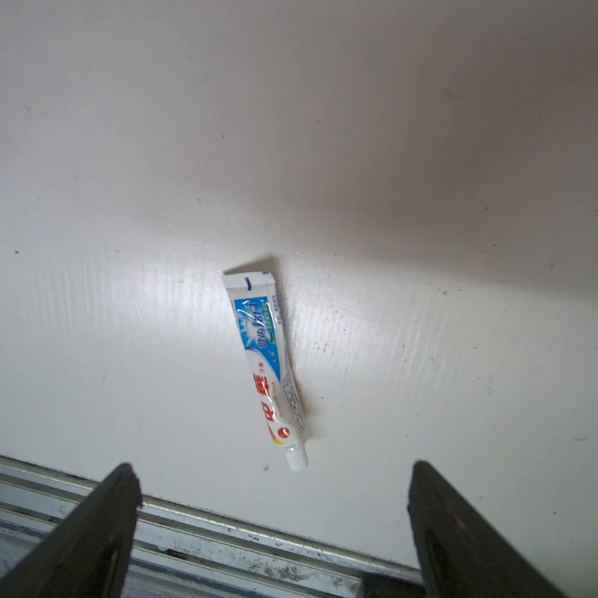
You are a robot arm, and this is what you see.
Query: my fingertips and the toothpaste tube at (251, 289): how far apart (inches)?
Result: 4 inches
